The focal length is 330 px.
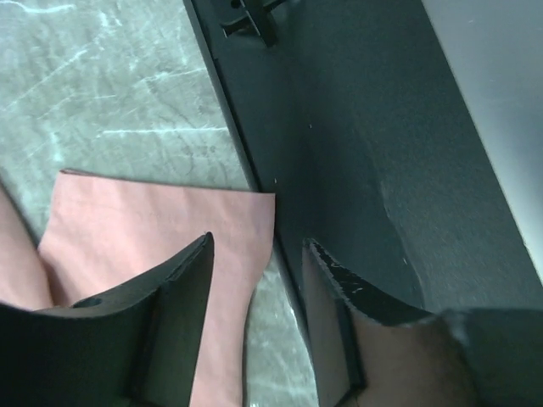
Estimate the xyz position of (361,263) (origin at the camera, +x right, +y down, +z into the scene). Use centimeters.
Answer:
(5.0, 3.1, 18.0)

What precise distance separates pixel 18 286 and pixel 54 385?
0.803ft

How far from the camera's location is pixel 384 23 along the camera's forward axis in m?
0.173

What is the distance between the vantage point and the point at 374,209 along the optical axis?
0.177m

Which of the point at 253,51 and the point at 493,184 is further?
the point at 253,51

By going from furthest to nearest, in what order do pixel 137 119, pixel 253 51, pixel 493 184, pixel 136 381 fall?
pixel 137 119 → pixel 253 51 → pixel 493 184 → pixel 136 381

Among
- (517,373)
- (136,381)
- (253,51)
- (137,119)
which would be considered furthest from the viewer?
(137,119)

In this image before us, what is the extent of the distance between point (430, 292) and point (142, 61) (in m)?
0.223

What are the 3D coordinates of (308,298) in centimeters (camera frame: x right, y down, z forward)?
(1.4, 3.5, 12.6)

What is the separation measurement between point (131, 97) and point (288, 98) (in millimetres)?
109

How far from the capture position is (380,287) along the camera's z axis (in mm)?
177

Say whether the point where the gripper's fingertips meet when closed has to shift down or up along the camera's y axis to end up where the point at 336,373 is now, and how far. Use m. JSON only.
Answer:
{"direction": "down", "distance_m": 0.019}

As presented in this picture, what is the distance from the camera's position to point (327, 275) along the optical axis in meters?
0.099

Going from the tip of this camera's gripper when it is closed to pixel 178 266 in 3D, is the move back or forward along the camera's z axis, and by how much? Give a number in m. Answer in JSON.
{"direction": "back", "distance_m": 0.045}

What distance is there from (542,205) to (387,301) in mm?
128

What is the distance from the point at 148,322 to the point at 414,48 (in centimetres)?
17.5

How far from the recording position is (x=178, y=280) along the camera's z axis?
9.5 centimetres

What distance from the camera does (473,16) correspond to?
0.162 meters

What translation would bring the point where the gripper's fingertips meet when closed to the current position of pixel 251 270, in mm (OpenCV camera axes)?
(-5, 22, 51)

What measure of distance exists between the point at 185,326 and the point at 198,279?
19 millimetres

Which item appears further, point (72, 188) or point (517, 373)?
point (72, 188)

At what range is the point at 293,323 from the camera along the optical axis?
194 millimetres

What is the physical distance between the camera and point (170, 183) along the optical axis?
214mm

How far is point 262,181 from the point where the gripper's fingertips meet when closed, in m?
0.057

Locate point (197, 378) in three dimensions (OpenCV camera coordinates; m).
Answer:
(-0.047, 0.111, 0.211)

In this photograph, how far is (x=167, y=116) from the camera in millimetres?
213

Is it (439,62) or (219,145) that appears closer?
(439,62)
